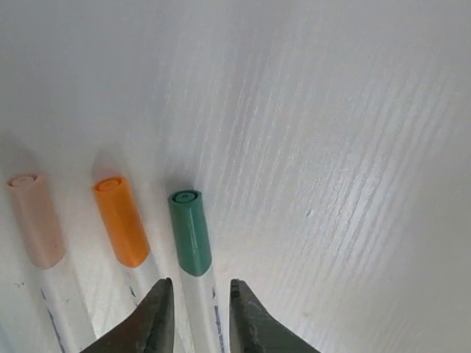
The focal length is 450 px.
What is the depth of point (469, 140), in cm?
17.5
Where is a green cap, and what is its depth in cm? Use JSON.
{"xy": [184, 200], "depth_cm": 15.5}
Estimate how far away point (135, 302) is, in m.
0.175
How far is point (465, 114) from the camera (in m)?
0.168
